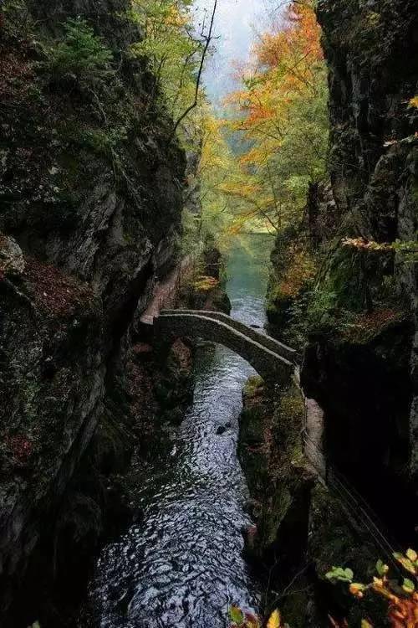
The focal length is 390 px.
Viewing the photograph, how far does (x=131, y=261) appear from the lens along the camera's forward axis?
11641mm

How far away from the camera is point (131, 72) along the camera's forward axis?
45.9ft

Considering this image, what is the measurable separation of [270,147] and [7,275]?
17109 mm

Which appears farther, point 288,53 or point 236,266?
point 236,266

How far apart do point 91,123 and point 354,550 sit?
11.5 m

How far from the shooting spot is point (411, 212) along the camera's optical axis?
262 inches

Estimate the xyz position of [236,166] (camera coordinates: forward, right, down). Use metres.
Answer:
(27.39, 1.92, -10.44)

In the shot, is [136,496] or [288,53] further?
[288,53]

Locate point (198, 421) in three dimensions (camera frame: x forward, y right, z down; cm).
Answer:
(1802, -49, 500)

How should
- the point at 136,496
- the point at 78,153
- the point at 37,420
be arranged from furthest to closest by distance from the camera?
the point at 136,496 > the point at 78,153 > the point at 37,420

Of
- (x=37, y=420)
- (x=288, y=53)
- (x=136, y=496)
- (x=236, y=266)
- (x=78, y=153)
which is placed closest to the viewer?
(x=37, y=420)

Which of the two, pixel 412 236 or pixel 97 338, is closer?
pixel 412 236

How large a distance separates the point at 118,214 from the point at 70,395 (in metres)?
5.54

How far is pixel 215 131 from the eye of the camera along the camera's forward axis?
2508 cm

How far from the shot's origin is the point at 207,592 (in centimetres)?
980

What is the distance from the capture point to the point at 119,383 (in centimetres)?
1536

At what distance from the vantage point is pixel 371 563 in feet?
23.3

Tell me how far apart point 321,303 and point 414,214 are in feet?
9.11

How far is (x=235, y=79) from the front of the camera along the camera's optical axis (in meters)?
26.4

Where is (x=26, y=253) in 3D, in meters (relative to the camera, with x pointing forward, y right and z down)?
(8.02, -3.79, -1.26)

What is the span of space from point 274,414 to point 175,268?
12642mm

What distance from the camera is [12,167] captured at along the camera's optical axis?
760 centimetres

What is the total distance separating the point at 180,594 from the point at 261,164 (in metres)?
19.4
